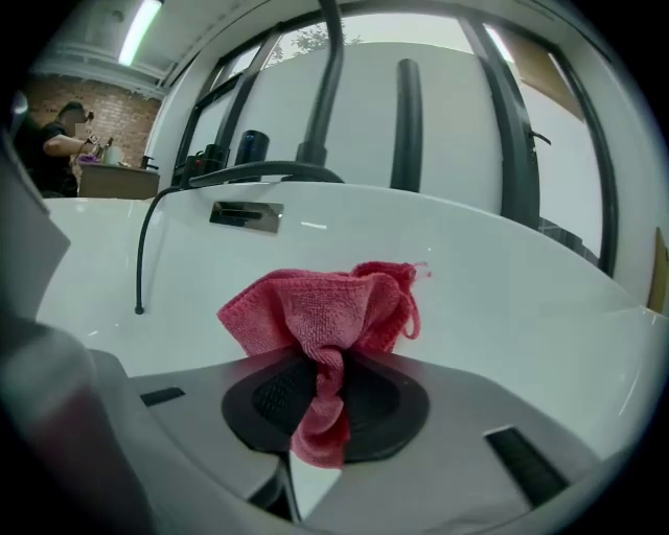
camera to the spot at pixel [277, 263] distance pls around 5.0 in
Which of these is closer to the viewer: the spot at pixel [248, 372] or the spot at pixel [400, 193]? the spot at pixel [248, 372]
Which of the spot at pixel [339, 345] and the spot at pixel [213, 297] is at the greater distance from the camera? the spot at pixel [213, 297]
Work out how far the spot at pixel [239, 304] is from the camera's viewpoint. around 3.6 in
distance from camera to the spot at pixel [375, 340]? around 3.6 in
